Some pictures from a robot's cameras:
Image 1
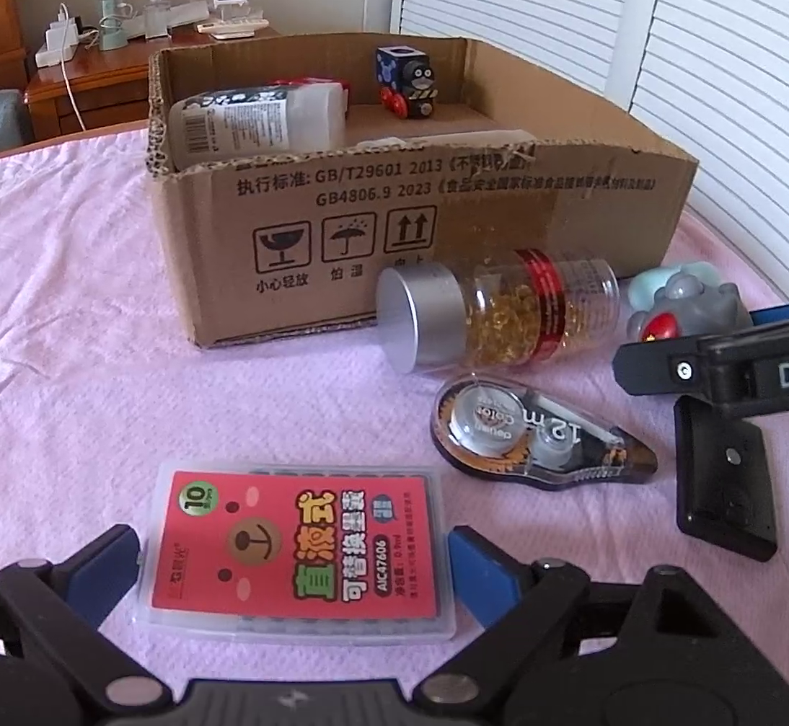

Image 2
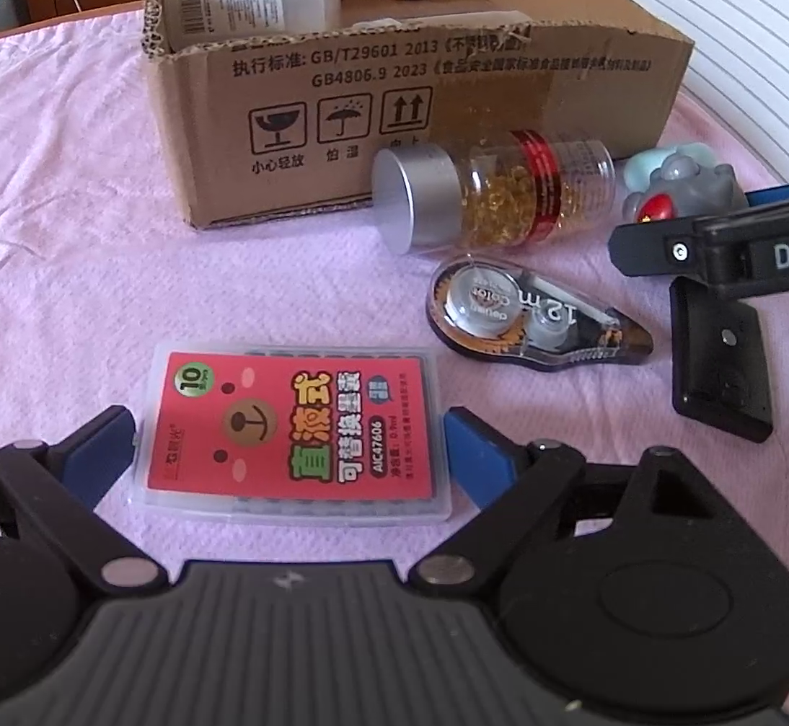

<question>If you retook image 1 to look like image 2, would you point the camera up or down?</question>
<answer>down</answer>
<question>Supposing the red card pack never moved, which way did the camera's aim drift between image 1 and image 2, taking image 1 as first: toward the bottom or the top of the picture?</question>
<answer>the bottom</answer>
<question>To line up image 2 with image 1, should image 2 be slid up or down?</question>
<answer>down</answer>
